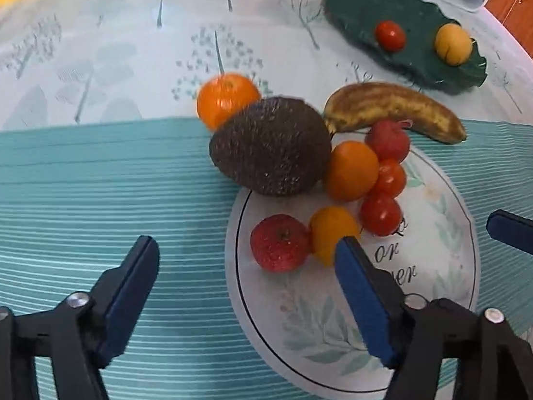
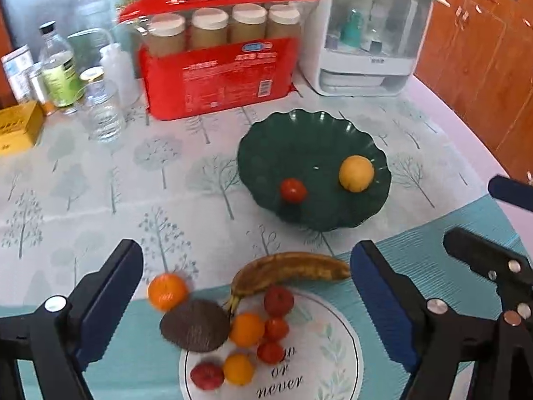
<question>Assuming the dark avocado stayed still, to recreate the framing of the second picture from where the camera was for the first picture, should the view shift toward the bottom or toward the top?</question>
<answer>toward the top</answer>
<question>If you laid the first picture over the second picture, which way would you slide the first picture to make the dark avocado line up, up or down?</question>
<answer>down</answer>
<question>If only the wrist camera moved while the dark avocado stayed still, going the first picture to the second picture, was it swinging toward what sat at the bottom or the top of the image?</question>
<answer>the top</answer>
